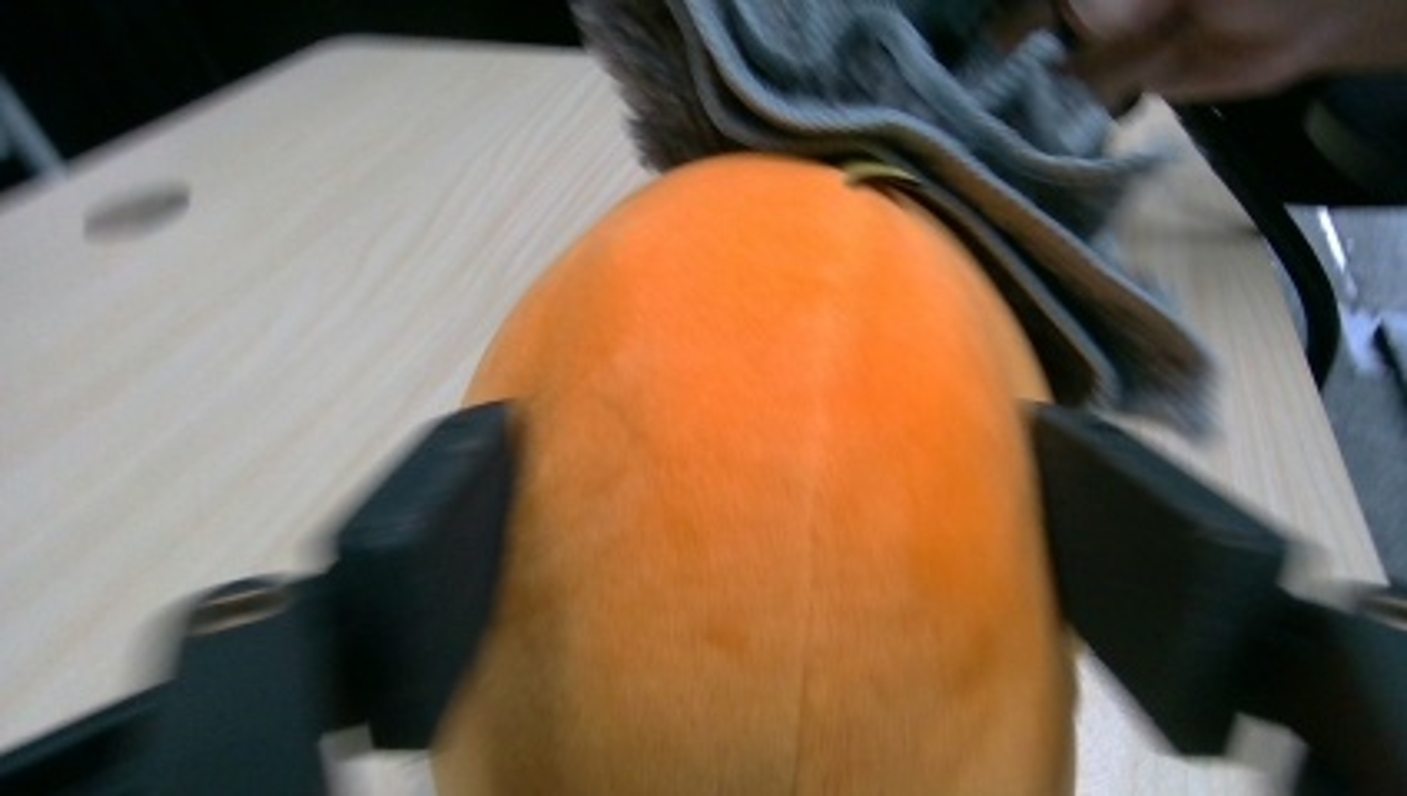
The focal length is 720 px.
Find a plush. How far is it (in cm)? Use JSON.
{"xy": [778, 631], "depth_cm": 7.3}
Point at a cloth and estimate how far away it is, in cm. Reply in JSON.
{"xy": [814, 77], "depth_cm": 12.8}
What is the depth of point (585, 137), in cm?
39.5
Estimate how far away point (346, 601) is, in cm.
6.1
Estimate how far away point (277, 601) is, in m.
0.06
